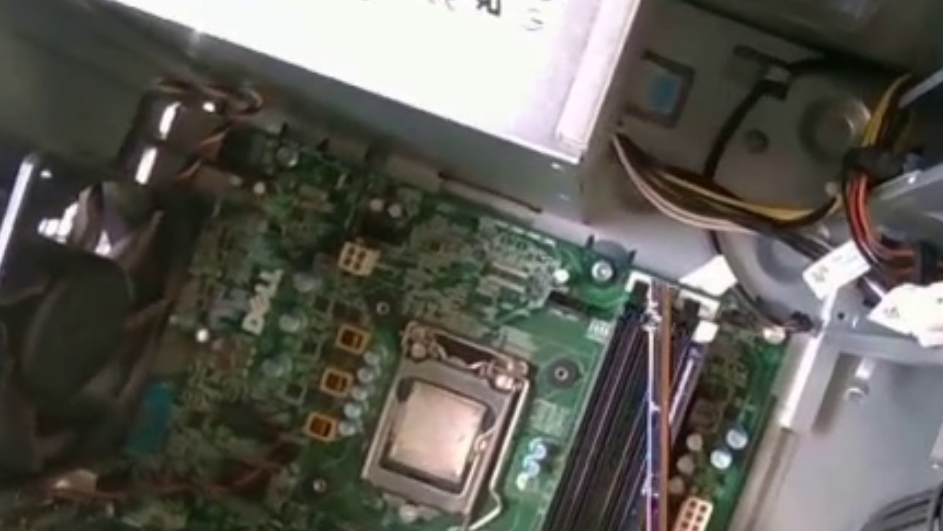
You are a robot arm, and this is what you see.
width (the processor socket) - 0.05 m.
